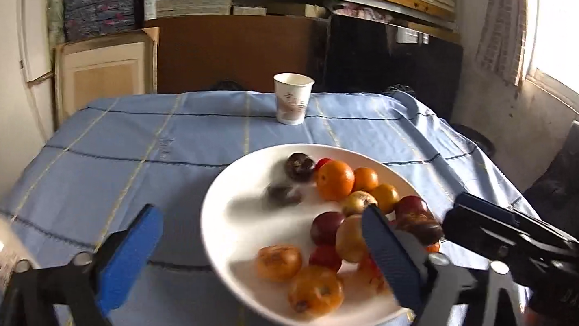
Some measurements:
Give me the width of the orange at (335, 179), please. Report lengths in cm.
4.5
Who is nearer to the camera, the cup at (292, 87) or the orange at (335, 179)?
orange
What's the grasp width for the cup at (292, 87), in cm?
6.1
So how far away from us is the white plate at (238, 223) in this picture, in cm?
25.6
